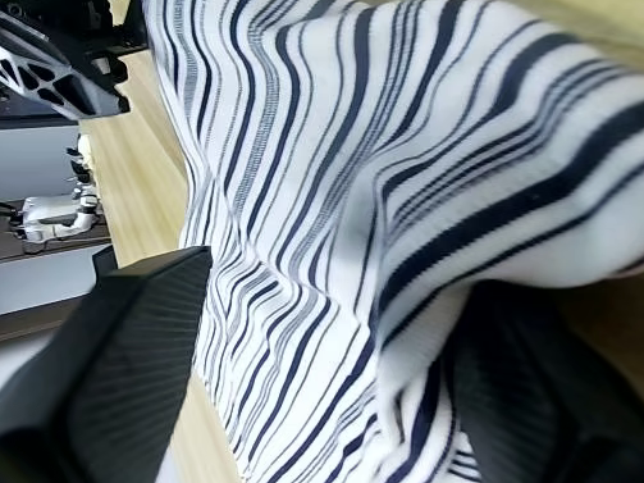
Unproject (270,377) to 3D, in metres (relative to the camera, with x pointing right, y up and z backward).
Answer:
(-0.023, -0.062, -0.177)

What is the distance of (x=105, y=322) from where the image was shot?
62mm

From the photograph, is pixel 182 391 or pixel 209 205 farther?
pixel 209 205

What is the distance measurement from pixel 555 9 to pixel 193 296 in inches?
3.53

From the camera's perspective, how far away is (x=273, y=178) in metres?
0.131

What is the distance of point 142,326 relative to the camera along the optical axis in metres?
0.066

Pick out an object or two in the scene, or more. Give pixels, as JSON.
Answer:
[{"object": "cloth", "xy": [405, 205]}]

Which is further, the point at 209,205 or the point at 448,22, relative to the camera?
the point at 209,205

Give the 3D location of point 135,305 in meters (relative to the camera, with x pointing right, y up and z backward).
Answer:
(-0.031, -0.011, -0.065)

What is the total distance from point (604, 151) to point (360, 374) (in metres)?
0.085

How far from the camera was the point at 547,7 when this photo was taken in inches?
2.75

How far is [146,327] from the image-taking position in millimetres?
67

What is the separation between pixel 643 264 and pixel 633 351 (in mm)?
20

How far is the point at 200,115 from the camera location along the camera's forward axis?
16.2cm

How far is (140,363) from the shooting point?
6.5 centimetres

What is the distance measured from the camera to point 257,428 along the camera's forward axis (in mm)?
195

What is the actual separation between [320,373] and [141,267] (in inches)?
3.33

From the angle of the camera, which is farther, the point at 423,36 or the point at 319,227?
the point at 319,227
